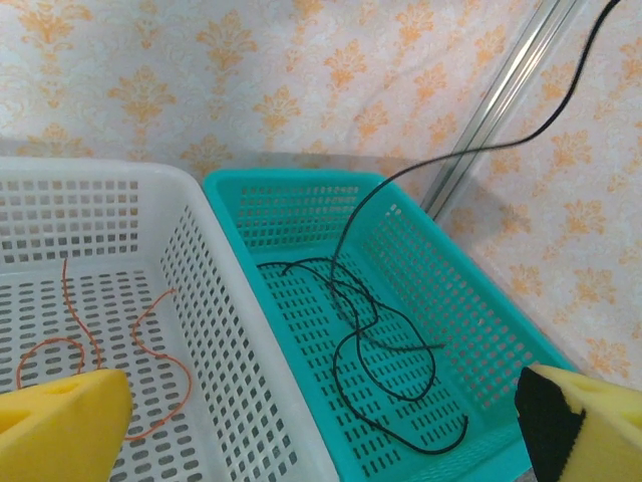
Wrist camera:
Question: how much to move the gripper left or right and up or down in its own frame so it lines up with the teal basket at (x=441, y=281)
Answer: 13.9 cm right / 16.8 cm down.

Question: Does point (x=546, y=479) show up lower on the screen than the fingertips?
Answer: Yes.

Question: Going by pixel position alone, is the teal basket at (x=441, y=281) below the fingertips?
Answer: No.

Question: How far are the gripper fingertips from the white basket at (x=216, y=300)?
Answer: 24.2 cm.

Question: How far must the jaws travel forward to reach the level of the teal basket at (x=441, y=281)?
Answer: 32.4 cm.

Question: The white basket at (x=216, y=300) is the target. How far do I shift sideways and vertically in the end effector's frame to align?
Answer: 8.5 cm left / 11.0 cm down.

